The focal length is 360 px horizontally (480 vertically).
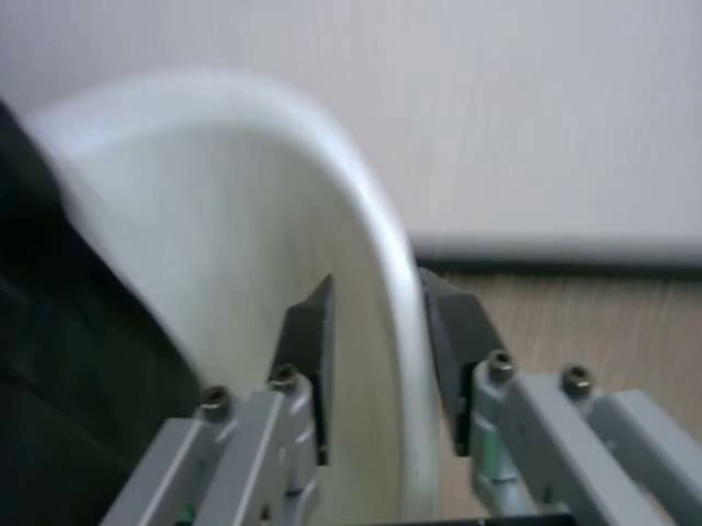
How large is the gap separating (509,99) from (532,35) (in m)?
0.05

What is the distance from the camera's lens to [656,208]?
0.40m

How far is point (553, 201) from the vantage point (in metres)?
0.41

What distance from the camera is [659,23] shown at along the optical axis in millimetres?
302

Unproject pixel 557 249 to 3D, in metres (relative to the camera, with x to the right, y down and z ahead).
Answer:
(0.255, -0.016, 0.442)

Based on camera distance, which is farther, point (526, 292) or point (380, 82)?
point (526, 292)

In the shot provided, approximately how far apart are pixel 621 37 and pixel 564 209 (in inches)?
5.61

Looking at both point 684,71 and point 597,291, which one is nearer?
point 684,71

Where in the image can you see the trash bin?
(220,218)

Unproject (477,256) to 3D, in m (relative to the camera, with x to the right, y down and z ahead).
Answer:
(0.160, -0.010, 0.456)

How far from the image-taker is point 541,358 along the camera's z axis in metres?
0.44

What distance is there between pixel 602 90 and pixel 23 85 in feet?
1.88

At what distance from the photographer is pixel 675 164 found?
0.37 meters

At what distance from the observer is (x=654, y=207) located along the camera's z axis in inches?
15.82

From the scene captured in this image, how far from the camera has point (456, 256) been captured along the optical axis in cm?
45.9

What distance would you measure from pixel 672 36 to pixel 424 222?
0.25 metres

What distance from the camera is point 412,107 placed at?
1.158 ft
